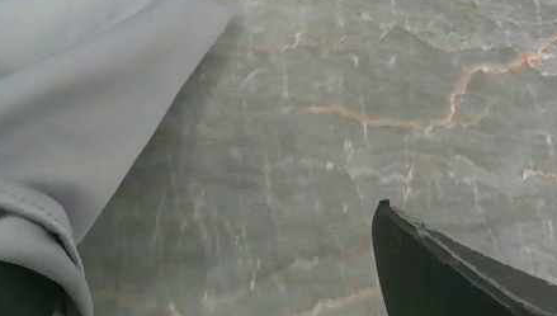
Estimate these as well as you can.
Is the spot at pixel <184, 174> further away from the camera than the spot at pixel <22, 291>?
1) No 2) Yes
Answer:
2
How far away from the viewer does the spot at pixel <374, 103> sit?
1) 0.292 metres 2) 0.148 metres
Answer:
1
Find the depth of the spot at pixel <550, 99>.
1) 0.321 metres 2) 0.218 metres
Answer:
1
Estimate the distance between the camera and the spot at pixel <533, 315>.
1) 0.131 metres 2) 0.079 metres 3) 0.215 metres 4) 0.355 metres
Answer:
2
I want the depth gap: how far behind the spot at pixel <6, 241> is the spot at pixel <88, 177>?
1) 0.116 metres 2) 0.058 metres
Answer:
1
